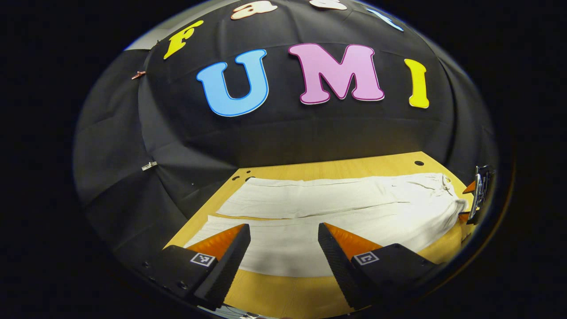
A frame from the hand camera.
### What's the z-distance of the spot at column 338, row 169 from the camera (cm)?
60.5 cm

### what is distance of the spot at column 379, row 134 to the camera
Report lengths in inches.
20.7 in

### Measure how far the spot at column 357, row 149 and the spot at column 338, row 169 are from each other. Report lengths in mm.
144 mm

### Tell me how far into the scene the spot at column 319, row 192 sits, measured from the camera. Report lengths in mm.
472 mm

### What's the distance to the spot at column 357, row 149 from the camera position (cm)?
59.9 cm

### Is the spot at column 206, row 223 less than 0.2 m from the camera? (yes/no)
no

